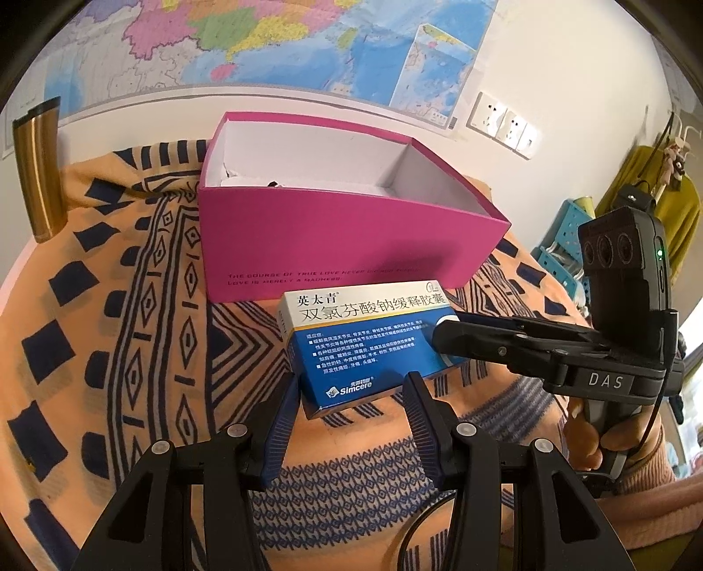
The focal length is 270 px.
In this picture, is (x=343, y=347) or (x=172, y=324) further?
(x=172, y=324)

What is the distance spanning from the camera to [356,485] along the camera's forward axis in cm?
14.4

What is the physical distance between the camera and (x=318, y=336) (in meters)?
0.124

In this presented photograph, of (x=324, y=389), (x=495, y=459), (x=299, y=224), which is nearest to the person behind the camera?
(x=495, y=459)

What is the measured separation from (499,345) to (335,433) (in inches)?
4.53

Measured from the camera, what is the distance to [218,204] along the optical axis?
0.459 ft

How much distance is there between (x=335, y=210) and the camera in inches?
6.81

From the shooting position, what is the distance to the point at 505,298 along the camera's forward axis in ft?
1.097

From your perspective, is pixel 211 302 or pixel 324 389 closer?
pixel 324 389

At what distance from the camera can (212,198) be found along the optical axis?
0.444 ft

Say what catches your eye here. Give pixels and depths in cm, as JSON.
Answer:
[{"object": "medicine box", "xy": [367, 347], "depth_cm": 13.0}]

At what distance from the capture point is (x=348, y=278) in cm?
23.8

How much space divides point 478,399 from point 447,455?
0.169m

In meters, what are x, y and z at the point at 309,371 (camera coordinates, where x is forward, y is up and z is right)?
(0.113, -0.027, -0.019)

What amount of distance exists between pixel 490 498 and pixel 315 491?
0.122m

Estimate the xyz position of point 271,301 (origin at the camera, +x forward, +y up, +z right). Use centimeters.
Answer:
(22.6, 0.7, -7.0)

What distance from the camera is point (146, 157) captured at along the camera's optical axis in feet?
0.829

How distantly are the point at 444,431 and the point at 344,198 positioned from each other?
14.8 centimetres
